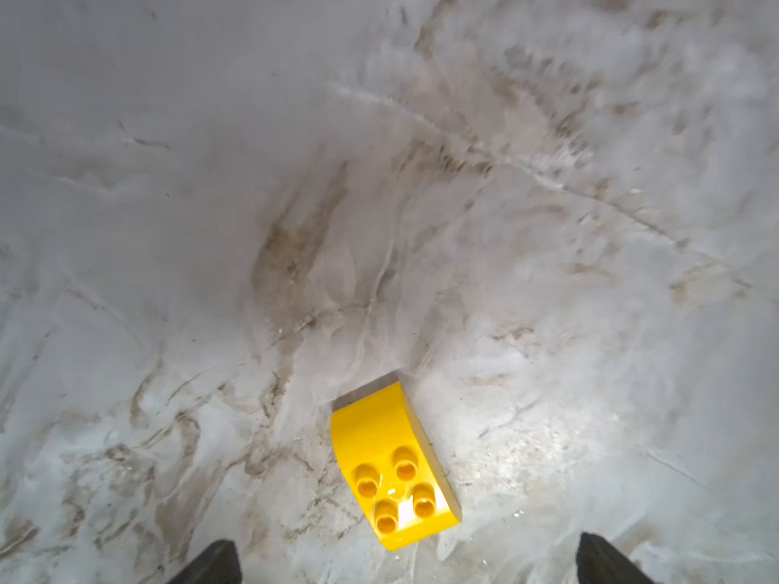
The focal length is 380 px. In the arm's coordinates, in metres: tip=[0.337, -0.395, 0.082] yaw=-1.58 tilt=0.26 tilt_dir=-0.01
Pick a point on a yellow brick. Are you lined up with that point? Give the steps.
Yellow brick: pixel (392, 467)
Spot straight below the gripper: (408, 460)
Error right in the image ≈ -0.006 m
Error up in the image ≈ -0.003 m
Image right, in the arm's axes = (cos(yaw), sin(yaw)) = (cos(-1.58), sin(-1.58)) = (-0.009, -1.000)
Image up, in the arm's axes = (-sin(yaw), cos(yaw)) = (1.000, -0.009)
Move = error right * image right + error up * image up = -0.006 * (-0.009, -1.000) + (-0.003) * (1.000, -0.009) = (-0.003, 0.006) m
Target = tip + move = (0.337, -0.395) + (-0.003, 0.006) = (0.334, -0.389) m
Distance to move = sqrt((-0.003)^2 + 0.006^2) = 0.007 m
Lined up (within 0.02 m)? 0.007 < 0.02, so yes
